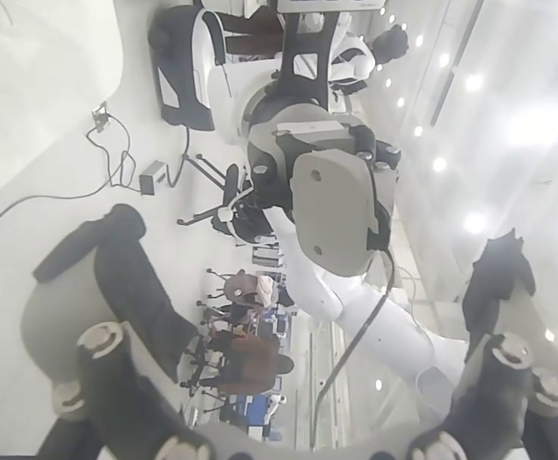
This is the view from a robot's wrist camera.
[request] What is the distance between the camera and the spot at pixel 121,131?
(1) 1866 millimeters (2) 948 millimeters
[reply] (1)
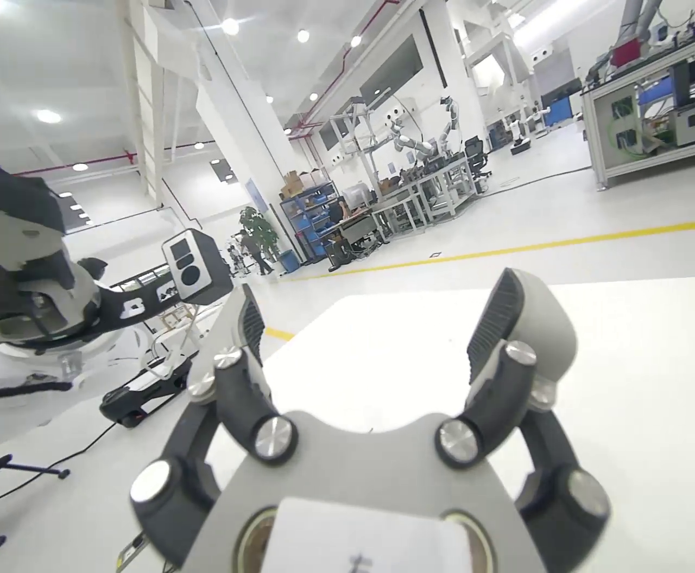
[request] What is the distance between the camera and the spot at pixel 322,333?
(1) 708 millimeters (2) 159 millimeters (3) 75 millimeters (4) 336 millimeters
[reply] (1)
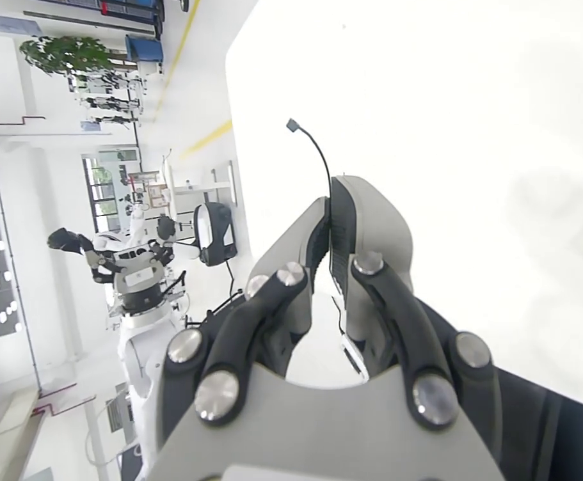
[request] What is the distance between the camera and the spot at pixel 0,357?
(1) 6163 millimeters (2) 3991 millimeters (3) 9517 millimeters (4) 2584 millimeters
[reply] (1)
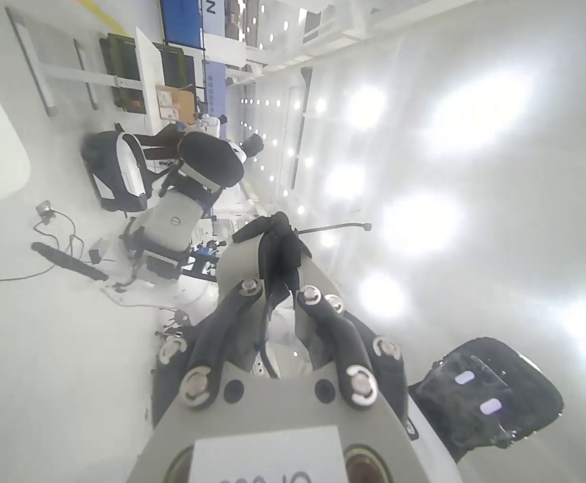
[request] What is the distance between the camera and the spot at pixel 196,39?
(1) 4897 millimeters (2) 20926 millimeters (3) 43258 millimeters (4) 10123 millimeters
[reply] (1)
